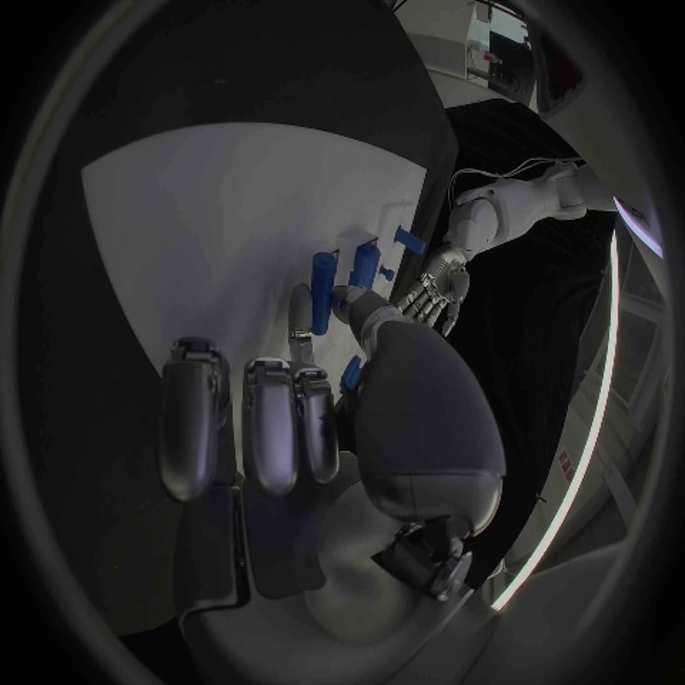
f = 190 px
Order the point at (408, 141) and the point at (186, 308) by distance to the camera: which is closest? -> the point at (186, 308)
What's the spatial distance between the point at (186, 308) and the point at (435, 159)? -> 45.0 cm
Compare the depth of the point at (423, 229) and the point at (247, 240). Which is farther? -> the point at (423, 229)
